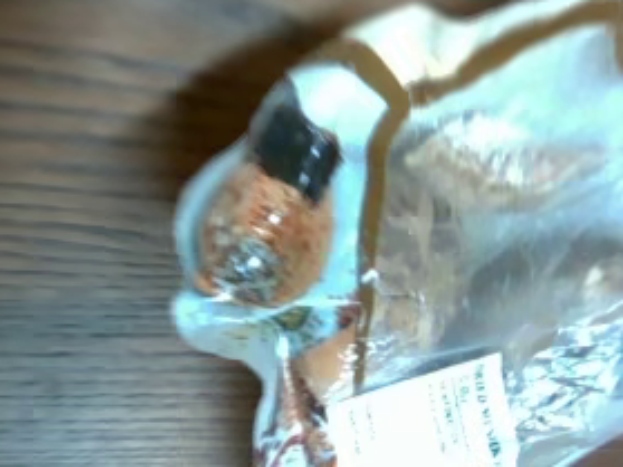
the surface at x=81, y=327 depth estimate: 6 in
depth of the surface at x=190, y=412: 7 in
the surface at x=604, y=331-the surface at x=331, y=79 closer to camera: the surface at x=331, y=79
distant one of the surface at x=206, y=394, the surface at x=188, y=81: the surface at x=206, y=394
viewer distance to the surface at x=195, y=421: 7 in
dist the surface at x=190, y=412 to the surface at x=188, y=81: 3 in
